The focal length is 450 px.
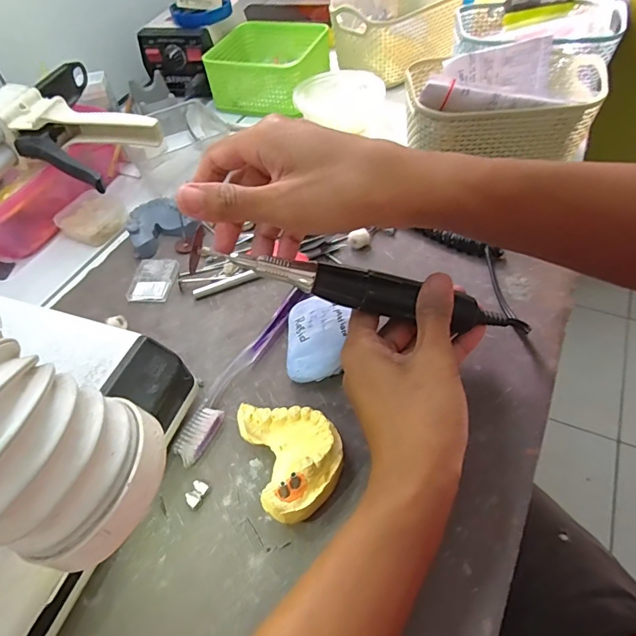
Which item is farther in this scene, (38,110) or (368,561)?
(38,110)

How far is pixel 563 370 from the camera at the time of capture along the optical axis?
1156 millimetres

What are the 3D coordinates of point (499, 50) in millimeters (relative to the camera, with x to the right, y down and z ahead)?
(181, -265, 443)

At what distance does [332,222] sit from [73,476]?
0.16 meters

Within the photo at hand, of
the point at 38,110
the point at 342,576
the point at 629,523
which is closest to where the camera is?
the point at 342,576

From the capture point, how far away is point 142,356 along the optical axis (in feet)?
0.88

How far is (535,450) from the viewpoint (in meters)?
0.27

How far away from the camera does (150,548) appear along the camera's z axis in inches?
10.25

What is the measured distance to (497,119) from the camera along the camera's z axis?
1.251 ft

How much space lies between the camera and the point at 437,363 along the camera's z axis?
0.24 metres

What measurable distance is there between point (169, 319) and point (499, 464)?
0.27m

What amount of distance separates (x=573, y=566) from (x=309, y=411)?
448 millimetres

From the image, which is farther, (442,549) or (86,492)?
(442,549)

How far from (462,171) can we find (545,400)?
16.7 cm

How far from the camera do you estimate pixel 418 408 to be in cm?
22.8

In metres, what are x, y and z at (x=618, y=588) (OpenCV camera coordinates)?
(0.337, 0.304, 0.501)

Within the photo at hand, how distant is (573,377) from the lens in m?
1.15

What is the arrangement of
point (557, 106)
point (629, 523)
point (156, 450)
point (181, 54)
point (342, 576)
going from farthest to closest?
point (629, 523)
point (181, 54)
point (557, 106)
point (342, 576)
point (156, 450)

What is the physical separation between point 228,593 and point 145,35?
625 mm

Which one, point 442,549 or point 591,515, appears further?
point 591,515

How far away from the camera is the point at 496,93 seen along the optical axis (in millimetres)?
371

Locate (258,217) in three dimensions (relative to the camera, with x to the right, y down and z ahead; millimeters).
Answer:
(-31, -53, 234)

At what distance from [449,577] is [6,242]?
1.493ft
